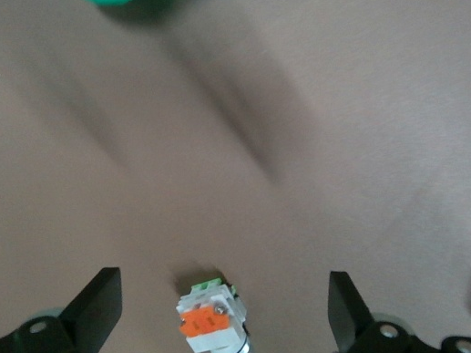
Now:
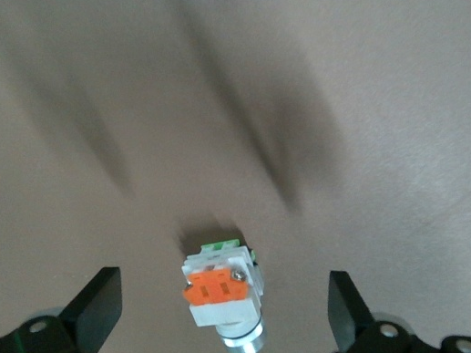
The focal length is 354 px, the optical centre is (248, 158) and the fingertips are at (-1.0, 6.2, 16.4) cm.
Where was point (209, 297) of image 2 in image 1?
[200, 329]
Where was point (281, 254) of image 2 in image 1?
[262, 277]
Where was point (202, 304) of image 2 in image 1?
[195, 335]
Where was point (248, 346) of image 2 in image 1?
out of view
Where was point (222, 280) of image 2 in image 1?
[208, 315]
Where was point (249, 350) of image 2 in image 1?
out of view
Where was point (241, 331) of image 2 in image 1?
out of view
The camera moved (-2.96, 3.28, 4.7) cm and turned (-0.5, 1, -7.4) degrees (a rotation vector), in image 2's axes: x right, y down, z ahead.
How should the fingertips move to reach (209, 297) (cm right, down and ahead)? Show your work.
In image 1: (200, 329)
Lens distortion: small
Corrected for the turn = (200, 329) rotated by (0.5, -1, 7.4) degrees = (172, 318)
Parallax in x = 172 - 209 = -37 px
Pixels from centre = 172 - 248 = -76 px
Depth = (focal length · move right - pixels from centre · move ahead) / parallax = (354 · (-2.96) - (-76) · 4.7) / (-37) = (-1047.84 - (-357.2)) / (-37) = -690.64 / (-37) = 18.7 cm
Right of the camera = (x - centre x) · depth / focal length = (209 - 248) · 18.7 / 354 = -2.1 cm
Down from the camera = (y - centre y) · depth / focal length = (297 - 158) · 18.7 / 354 = 7.3 cm
Offset = (right, down, depth) - fingertips = (-2.1, 7.3, 18.7) - (-1.0, 6.2, 16.4) = (-1.1, 1.1, 2.3) cm
If I closed now, would that point be between the fingertips? no
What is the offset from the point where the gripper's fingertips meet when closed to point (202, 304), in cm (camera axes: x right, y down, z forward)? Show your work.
In image 1: (195, 335)
Lens distortion: small
Corrected for the turn = (195, 335) rotated by (0.5, -1, 7.4) degrees = (167, 323)
Parallax in x = 167 - 202 = -35 px
Pixels from centre = 167 - 248 = -81 px
Depth = (focal length · move right - pixels from centre · move ahead) / parallax = (354 · (-2.96) - (-81) · 4.7) / (-35) = (-1047.84 - (-380.7)) / (-35) = -667.14 / (-35) = 19.1 cm
Right of the camera = (x - centre x) · depth / focal length = (202 - 248) · 19.1 / 354 = -2.5 cm
Down from the camera = (y - centre y) · depth / focal length = (304 - 158) · 19.1 / 354 = 7.9 cm
Offset = (right, down, depth) - fingertips = (-2.5, 7.9, 19.1) - (-1.0, 6.2, 16.4) = (-1.5, 1.7, 2.7) cm
If I closed now, would that point be between the fingertips? no
